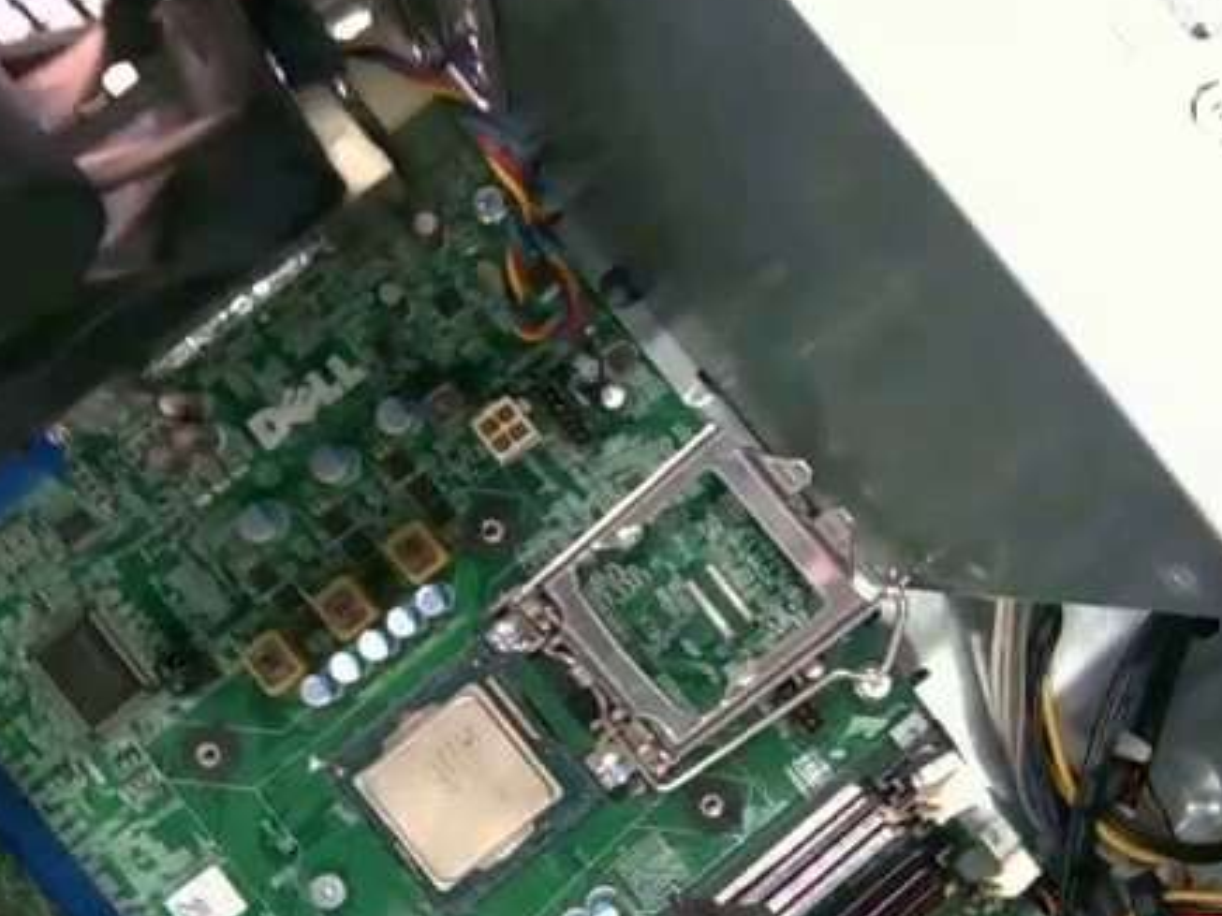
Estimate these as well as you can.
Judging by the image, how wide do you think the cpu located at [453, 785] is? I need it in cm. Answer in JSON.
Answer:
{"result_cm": 3}
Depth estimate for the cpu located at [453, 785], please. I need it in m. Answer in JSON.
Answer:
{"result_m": 0.23}
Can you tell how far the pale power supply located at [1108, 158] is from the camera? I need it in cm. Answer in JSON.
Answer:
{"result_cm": 10}
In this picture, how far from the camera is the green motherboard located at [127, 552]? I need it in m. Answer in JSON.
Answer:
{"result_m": 0.23}
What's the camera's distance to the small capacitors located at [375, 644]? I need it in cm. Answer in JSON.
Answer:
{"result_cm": 23}
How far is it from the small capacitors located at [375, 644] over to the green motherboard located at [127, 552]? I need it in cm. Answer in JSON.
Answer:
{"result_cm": 6}
